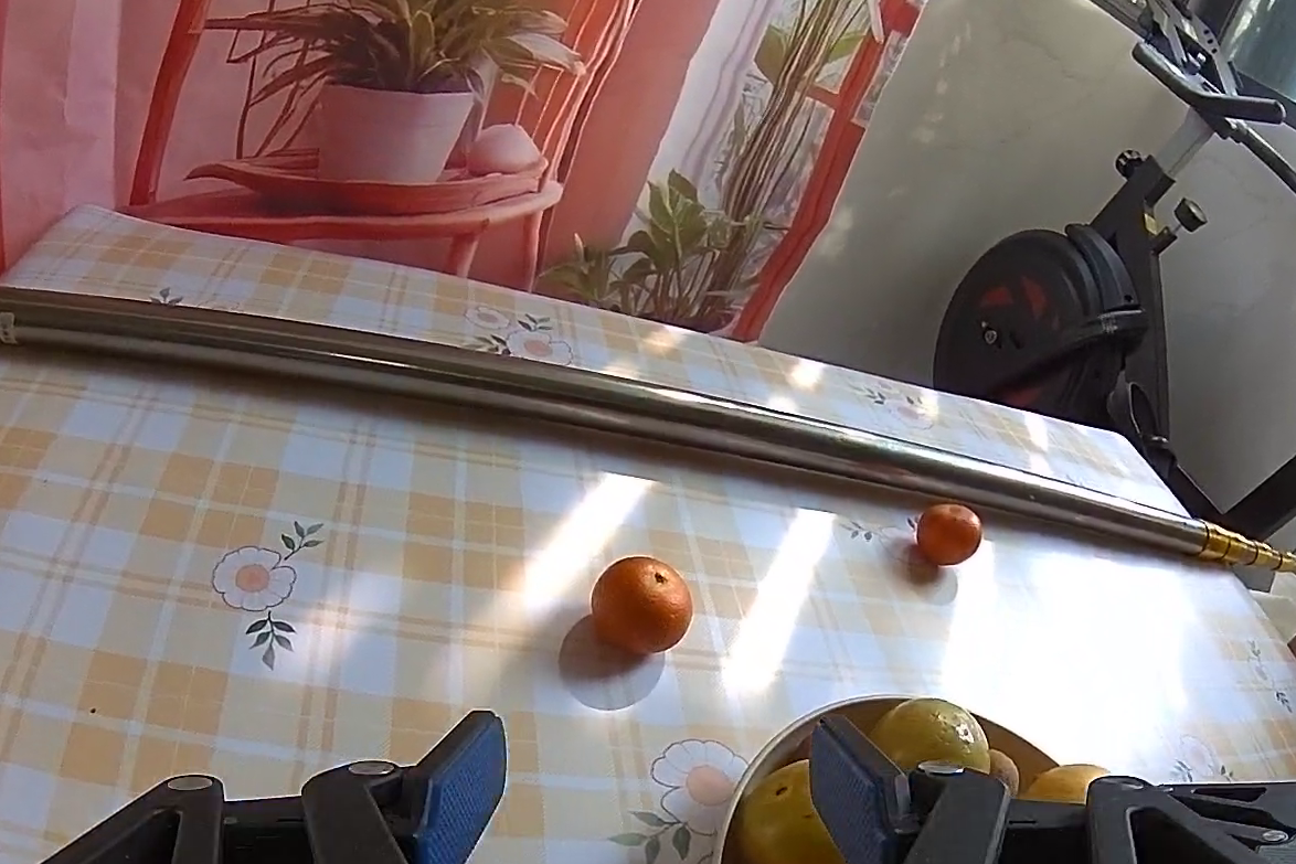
Q1. How far from the camera would you say the large lemon at [917, 732] is? (in metres) Leave out the unit.
A1. 0.273

Q2. How far from the camera would you say the long metal rod at [623, 407] is? (in metres) Leave out the unit.
A2. 0.401

Q3. How much jaw opening does the smaller orange at [641, 603] require? (in metres) Leave out the unit.
A3. 0.037

